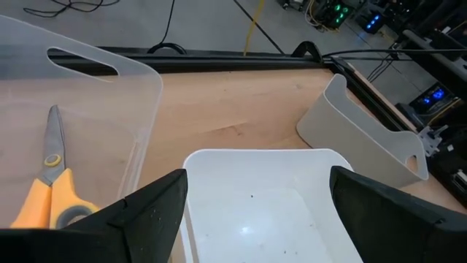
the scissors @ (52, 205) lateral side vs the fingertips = Left
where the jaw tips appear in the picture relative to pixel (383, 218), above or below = Above
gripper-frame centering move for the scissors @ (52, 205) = Left by 134 millimeters / down by 44 millimeters
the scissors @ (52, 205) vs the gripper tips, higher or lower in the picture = Lower
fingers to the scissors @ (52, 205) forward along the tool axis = 36 millimeters
